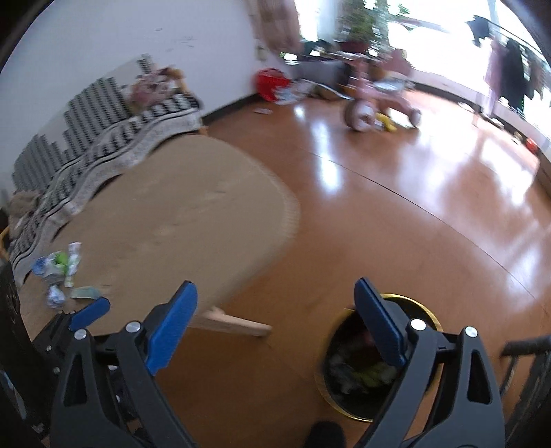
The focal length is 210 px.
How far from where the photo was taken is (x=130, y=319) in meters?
0.204

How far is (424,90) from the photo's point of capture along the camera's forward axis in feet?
6.017

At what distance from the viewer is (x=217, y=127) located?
170.0 centimetres

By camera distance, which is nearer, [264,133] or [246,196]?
[246,196]

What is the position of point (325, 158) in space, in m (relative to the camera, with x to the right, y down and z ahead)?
(0.265, -0.367, 1.087)

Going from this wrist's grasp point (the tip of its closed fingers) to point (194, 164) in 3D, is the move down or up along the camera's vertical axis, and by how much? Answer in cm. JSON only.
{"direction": "up", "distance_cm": 16.4}

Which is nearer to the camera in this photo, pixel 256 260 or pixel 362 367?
pixel 256 260

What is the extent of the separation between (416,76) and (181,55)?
2763 mm

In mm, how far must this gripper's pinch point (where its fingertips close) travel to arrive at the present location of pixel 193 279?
145

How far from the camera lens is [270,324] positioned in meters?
0.597

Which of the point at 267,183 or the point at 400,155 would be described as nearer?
the point at 267,183

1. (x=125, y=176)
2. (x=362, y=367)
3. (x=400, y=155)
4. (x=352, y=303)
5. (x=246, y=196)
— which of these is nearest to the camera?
(x=246, y=196)

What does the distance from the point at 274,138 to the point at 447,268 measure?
1.244m

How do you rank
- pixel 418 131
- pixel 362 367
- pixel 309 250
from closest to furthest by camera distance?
1. pixel 362 367
2. pixel 309 250
3. pixel 418 131

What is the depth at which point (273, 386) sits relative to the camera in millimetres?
469

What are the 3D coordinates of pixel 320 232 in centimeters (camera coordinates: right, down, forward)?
(16.6, 2.5, 78.3)

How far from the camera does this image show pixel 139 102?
940 mm

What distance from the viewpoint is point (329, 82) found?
1.851 metres

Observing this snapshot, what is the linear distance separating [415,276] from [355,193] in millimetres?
445

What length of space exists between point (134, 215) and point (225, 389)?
538 millimetres

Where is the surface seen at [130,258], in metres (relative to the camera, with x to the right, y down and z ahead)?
(-0.230, 0.051, 0.272)

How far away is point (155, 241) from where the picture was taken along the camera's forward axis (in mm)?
283

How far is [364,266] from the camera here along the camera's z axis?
2.163ft

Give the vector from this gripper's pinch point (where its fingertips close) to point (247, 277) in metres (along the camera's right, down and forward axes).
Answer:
(-0.033, 0.021, 0.099)

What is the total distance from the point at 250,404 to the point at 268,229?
541 millimetres

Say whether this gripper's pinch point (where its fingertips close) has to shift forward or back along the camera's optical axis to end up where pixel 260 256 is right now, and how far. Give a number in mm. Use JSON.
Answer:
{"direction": "forward", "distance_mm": 106}

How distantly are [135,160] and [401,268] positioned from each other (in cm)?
127.8
